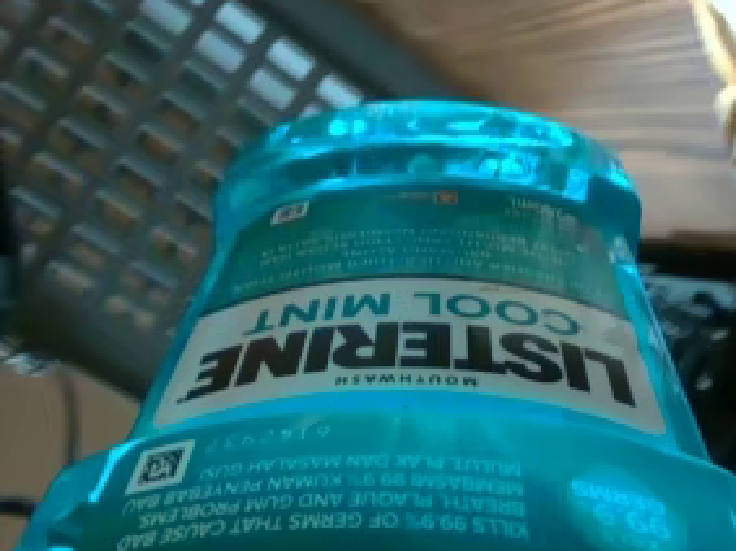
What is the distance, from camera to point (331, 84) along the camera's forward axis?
52.0 centimetres

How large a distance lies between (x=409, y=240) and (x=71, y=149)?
0.41 metres

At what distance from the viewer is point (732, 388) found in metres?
0.48

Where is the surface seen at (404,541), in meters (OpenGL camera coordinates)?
(0.003, -0.020, -0.062)

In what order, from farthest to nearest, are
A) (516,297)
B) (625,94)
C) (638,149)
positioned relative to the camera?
(638,149)
(625,94)
(516,297)

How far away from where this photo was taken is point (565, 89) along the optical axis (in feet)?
1.55

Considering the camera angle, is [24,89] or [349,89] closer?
[24,89]

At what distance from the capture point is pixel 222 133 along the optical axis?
494mm

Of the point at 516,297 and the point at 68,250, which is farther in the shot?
the point at 68,250

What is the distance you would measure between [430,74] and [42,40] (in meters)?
0.23

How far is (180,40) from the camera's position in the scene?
49.0 centimetres

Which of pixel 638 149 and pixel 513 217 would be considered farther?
pixel 638 149

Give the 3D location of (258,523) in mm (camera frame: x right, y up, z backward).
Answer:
(-8, -19, -66)

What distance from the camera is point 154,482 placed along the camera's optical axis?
0.242 ft

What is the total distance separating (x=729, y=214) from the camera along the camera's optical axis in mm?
498

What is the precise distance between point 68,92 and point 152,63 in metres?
0.05

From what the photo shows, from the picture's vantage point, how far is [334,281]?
93 mm

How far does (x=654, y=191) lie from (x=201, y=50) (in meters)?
0.29

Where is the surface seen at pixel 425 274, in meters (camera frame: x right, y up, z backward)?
(0.006, 0.000, -0.092)

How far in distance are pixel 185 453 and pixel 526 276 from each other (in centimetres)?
4.1

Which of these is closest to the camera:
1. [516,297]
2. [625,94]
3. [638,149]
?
[516,297]

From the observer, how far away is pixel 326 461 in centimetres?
7.0

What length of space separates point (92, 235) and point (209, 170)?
74 millimetres
